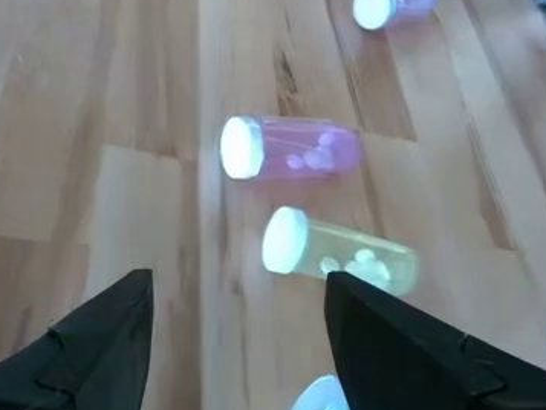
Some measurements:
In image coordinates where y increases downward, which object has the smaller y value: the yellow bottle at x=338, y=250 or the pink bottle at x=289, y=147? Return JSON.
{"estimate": "the pink bottle"}

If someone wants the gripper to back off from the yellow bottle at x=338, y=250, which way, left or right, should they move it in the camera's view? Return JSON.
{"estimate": "left"}

